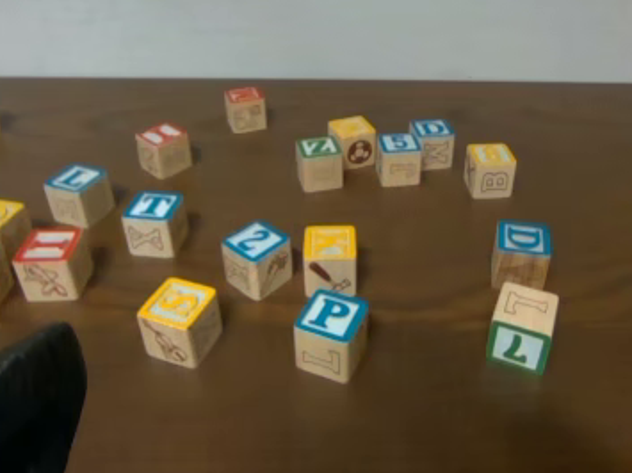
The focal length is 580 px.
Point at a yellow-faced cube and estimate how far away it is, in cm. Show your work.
Position in the image: (488, 168)
Opposite edges: (490, 144), (490, 198)
Span in the image = 198 - 144 = 54 px
Actual span: about 4.0 cm
Distance = focal length * actual span / span in the image = 580 * 4.0 / 54 = 43.0 cm
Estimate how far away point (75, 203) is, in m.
0.384
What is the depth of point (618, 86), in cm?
62.9
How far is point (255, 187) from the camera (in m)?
0.444
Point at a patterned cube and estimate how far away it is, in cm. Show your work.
Position in the image: (255, 248)
Opposite edges: (228, 278), (288, 239)
Span in the image = sqrt((288 - 228)^2 + (278 - 239)^2) = 72 px
Actual span: about 4.3 cm
Distance = focal length * actual span / span in the image = 580 * 4.3 / 72 = 34.6 cm
